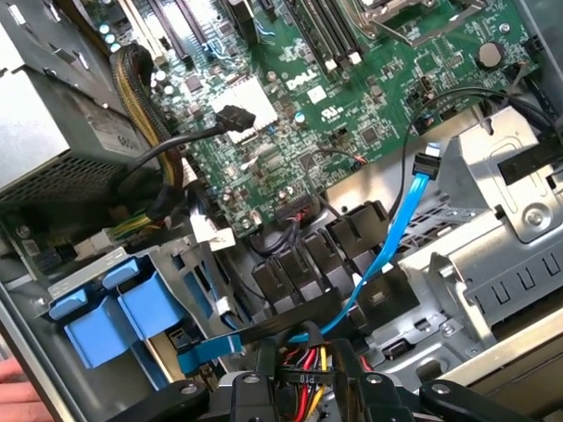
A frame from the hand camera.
<question>Find the depth of the surface at x=19, y=327. In millimeters, please. Answer in a sentence.</question>
<answer>Looking through the camera, the surface at x=19, y=327 is about 173 mm away.</answer>
<question>I'm trying to figure out if the surface at x=14, y=32 or the surface at x=505, y=226 is closer to the camera. Which? Answer in a sentence.</question>
<answer>Between the surface at x=14, y=32 and the surface at x=505, y=226, the one that comes first in depth is the surface at x=14, y=32.</answer>
<question>camera to the surface at x=63, y=121 distance pls
In millimeters, please. Answer in a sentence.</question>
<answer>Measured from the camera, the surface at x=63, y=121 is 180 mm away.</answer>
<question>how far away is the surface at x=505, y=226 from the surface at x=303, y=4
In millimeters, please. Answer in a sentence.</question>
<answer>The segment joining the surface at x=303, y=4 and the surface at x=505, y=226 has a length of 224 mm.</answer>
<question>Give the 3D distance separating the surface at x=63, y=121 and the surface at x=19, y=327. In millimeters, please. Answer in a sentence.</question>
<answer>Going straight from the surface at x=63, y=121 to the surface at x=19, y=327 covers 103 mm.</answer>
